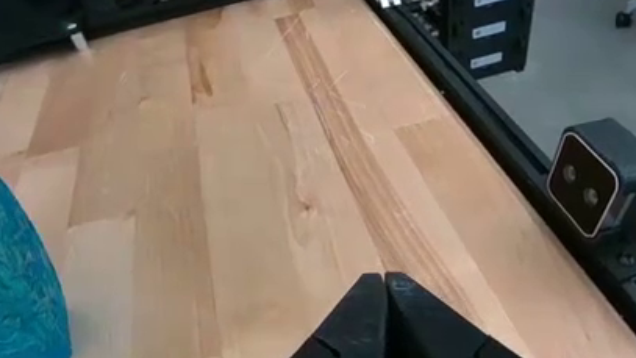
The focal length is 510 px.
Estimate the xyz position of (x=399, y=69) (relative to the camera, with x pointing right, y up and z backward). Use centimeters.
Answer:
(6.7, 9.0, -42.7)

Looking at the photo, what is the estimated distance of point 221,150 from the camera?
380 millimetres

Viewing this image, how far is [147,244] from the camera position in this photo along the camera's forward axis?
1.045 ft

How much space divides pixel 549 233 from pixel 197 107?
290 mm

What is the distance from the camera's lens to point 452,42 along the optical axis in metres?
0.66

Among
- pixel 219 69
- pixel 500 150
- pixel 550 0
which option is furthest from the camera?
pixel 550 0

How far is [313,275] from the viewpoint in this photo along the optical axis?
0.921ft

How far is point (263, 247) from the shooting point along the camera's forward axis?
0.30 m

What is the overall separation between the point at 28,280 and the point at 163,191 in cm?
13.5

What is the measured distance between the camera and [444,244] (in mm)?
283

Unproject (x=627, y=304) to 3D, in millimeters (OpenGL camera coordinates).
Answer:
(150, -61, -239)

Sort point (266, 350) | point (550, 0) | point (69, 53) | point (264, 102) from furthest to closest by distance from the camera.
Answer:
point (550, 0) → point (69, 53) → point (264, 102) → point (266, 350)

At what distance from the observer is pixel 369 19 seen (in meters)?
0.51

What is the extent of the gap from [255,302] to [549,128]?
1517 millimetres

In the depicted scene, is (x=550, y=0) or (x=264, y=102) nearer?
(x=264, y=102)

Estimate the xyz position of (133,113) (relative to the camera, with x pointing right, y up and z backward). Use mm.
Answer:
(-159, 56, -440)

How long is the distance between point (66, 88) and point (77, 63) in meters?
0.05

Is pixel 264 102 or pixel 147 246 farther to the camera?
pixel 264 102

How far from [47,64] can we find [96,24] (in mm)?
68

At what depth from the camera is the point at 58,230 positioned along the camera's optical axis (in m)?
0.34

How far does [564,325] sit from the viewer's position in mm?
237

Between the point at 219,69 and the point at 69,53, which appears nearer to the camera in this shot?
the point at 219,69

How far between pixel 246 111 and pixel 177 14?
0.745ft
